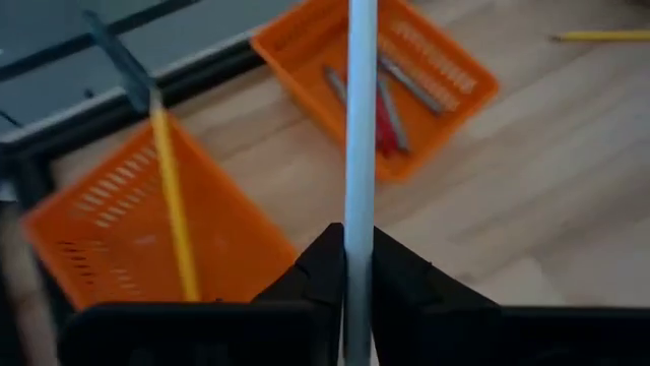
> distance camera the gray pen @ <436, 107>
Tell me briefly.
Roughly 0.280 meters.
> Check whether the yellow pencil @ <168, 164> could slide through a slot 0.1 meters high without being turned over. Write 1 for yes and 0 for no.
1
